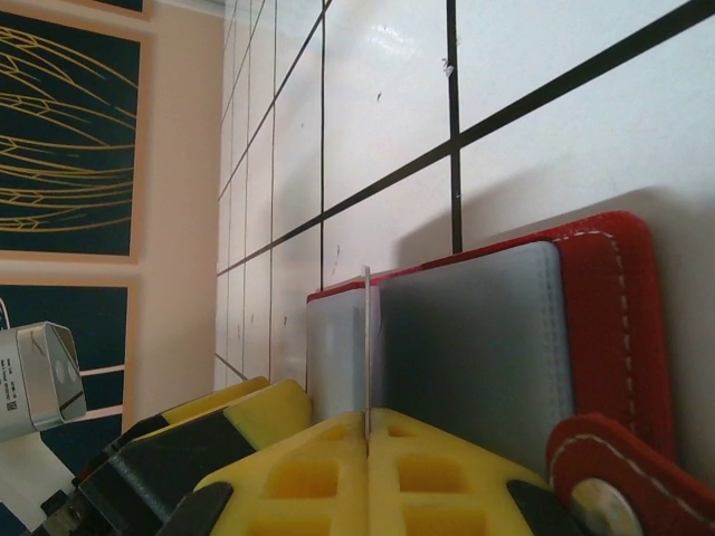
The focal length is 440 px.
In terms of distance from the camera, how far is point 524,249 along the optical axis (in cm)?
7.5

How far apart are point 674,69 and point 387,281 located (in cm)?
7.8

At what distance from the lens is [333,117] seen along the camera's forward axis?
193mm

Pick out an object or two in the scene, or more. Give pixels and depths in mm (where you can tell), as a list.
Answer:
- thin credit card [366, 335]
- open card holder [480, 346]: 85 mm

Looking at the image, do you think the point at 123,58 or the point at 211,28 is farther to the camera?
the point at 211,28

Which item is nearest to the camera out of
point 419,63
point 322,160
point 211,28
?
point 419,63

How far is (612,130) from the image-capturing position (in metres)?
0.072

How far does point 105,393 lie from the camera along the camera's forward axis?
574 millimetres

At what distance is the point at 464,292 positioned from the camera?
0.298ft

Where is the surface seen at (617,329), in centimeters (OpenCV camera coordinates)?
(3.6, 0.8, 6.1)

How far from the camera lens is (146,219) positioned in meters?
0.607

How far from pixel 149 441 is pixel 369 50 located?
0.154 meters

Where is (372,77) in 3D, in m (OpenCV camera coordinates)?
(0.006, -0.070, 0.157)

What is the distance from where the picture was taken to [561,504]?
62 mm

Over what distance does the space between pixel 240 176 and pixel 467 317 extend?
378 mm

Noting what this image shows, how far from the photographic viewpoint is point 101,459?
0.195 metres

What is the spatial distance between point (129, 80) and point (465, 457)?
0.705 metres

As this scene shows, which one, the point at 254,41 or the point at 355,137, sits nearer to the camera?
the point at 355,137
